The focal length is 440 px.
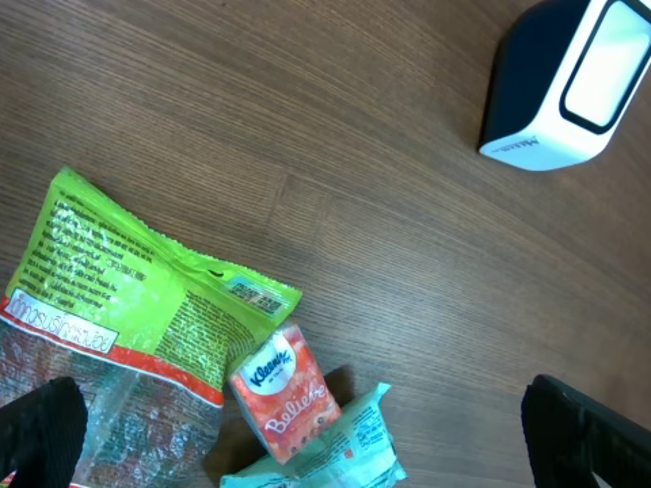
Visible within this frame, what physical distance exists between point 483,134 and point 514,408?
260mm

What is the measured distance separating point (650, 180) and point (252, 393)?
0.520 meters

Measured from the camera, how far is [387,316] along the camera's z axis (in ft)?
1.101

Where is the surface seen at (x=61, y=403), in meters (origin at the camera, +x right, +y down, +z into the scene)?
(-0.052, 0.032, 0.084)

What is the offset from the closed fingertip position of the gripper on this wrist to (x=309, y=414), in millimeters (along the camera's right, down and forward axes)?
(-5, 71, 176)

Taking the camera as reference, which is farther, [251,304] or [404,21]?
[404,21]

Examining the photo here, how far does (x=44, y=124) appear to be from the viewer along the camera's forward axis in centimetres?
21.2

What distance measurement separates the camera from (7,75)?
0.203 m

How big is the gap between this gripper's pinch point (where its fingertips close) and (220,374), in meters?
0.139

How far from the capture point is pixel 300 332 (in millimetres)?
296

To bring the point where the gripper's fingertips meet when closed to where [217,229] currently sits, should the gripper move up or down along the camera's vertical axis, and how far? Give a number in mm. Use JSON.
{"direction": "up", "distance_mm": 42}

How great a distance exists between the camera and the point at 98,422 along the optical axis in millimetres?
212

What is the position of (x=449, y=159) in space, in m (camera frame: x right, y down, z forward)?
(0.098, -0.068, 0.354)

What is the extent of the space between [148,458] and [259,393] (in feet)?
0.218

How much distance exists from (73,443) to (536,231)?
1.371ft

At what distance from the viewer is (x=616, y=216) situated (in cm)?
48.9

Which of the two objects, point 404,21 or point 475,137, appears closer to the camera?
point 404,21

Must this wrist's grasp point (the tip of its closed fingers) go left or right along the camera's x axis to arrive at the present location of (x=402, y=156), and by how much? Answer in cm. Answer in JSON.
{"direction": "right", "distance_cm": 6.2}

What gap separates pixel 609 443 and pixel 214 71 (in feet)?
0.823

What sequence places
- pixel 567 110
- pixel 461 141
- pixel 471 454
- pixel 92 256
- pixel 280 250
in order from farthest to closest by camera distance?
pixel 471 454, pixel 461 141, pixel 567 110, pixel 280 250, pixel 92 256

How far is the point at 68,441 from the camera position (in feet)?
0.285

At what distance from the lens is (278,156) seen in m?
0.279

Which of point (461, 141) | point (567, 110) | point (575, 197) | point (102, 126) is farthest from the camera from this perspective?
point (575, 197)

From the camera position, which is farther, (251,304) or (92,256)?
(251,304)

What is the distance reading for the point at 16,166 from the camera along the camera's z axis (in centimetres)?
20.8

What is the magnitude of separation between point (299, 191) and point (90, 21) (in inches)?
5.83

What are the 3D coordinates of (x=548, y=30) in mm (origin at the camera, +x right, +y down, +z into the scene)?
(160, -153, 320)
